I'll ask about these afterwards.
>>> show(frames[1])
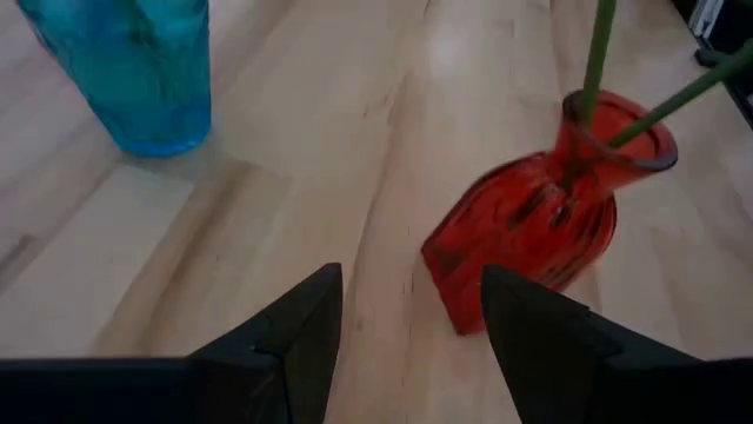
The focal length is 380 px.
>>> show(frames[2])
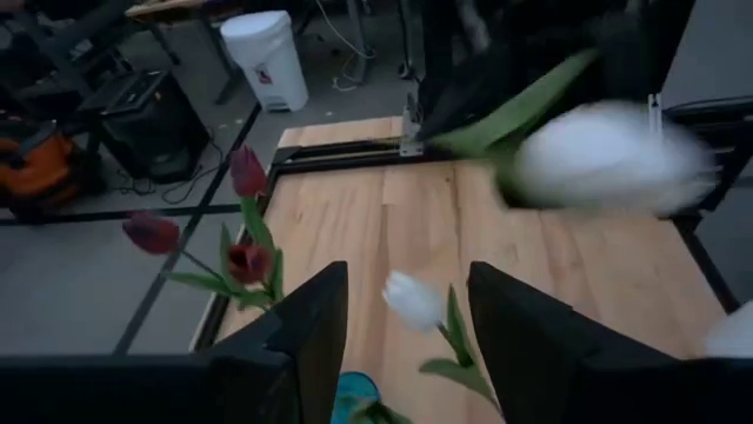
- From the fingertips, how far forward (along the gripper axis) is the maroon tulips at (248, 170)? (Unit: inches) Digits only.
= 9.9
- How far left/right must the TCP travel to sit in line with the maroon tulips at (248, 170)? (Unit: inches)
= left by 5.2
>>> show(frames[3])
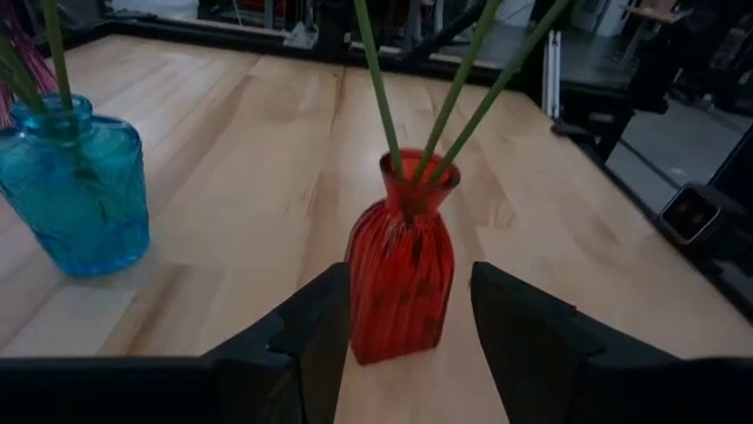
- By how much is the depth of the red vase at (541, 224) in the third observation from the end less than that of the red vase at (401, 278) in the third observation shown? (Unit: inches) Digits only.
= 1.7
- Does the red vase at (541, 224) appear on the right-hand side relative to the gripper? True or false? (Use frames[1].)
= True.
